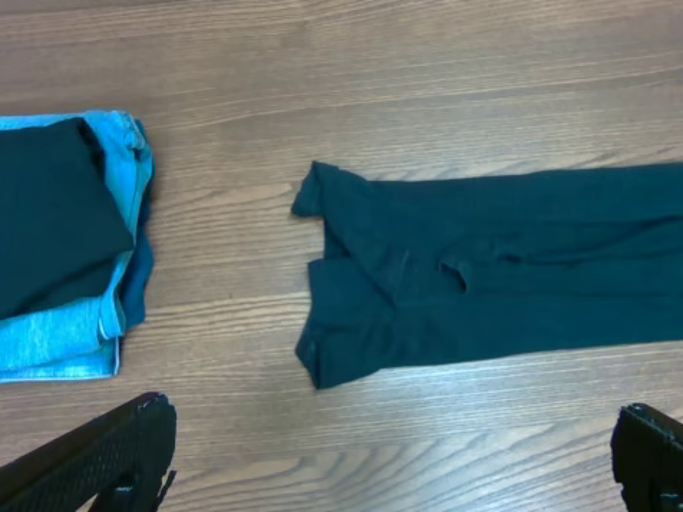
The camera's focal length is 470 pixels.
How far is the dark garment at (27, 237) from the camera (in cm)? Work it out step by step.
Actual size ≈ 15.2 cm
Endpoints: (14, 131), (37, 310)
Apparent size = √((37 - 14)² + (310 - 131)²) = 180 px
Depth = focal length · actual size / apparent size = 470 · 15.2 / 180 = 39.7 cm
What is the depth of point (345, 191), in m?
0.490
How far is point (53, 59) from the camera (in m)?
0.543
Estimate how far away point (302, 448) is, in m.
0.454
